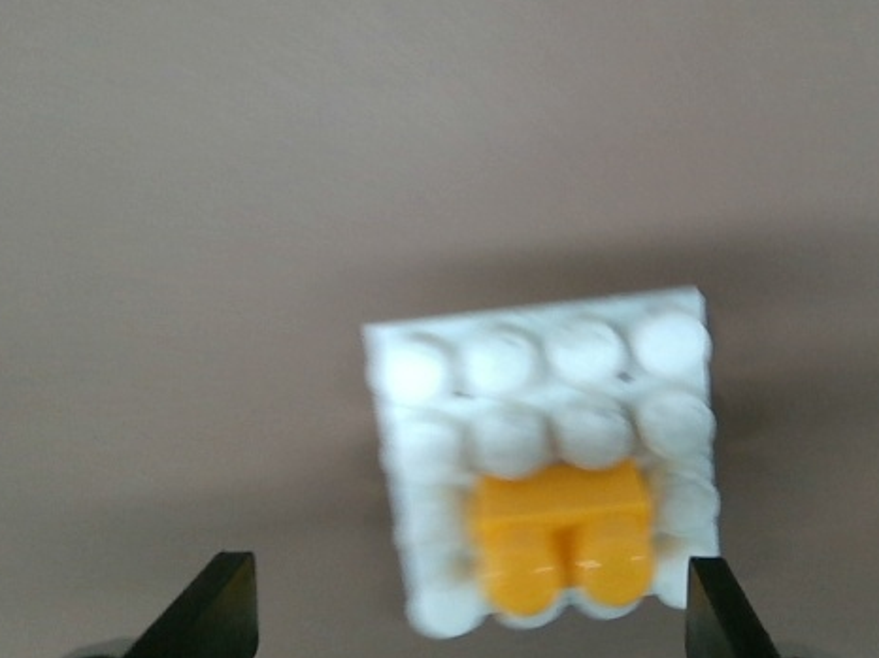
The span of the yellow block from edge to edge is 4.2 centimetres.
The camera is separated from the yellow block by 25.4 centimetres.
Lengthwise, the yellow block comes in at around 6.0 centimetres.
